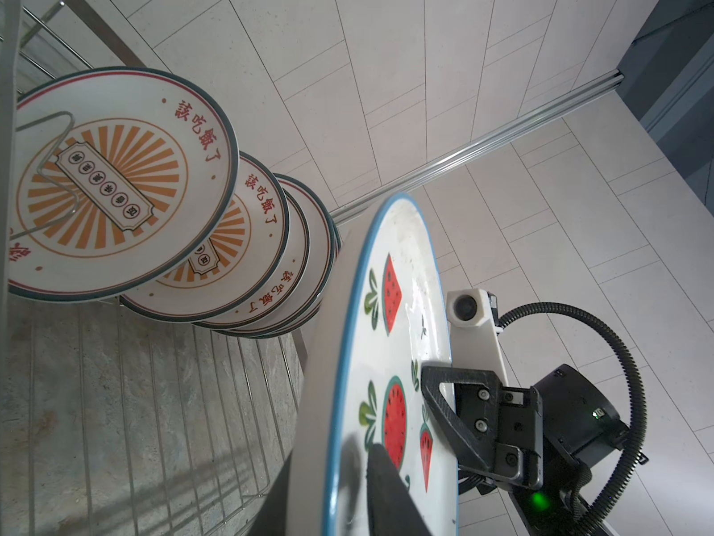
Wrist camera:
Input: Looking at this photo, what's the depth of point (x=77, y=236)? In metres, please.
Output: About 0.189 m
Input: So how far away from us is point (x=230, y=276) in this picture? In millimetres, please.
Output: About 277 mm
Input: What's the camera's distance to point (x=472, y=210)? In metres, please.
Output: About 0.824 m
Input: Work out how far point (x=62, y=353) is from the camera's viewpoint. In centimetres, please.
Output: About 21.2 cm
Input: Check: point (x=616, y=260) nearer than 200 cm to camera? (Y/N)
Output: Y
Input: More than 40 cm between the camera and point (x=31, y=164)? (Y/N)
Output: N
